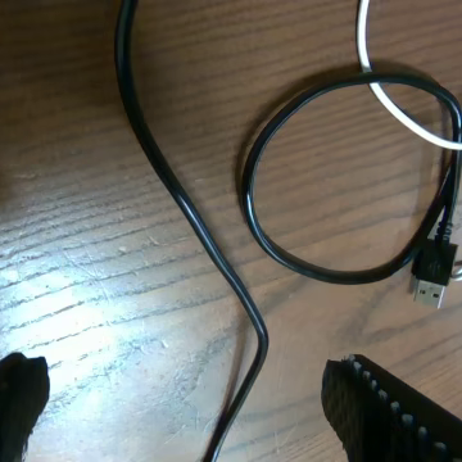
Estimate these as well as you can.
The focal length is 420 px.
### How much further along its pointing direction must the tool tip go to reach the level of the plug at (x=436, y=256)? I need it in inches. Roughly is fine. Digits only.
4

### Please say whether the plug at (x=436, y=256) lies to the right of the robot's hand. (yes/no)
Yes.

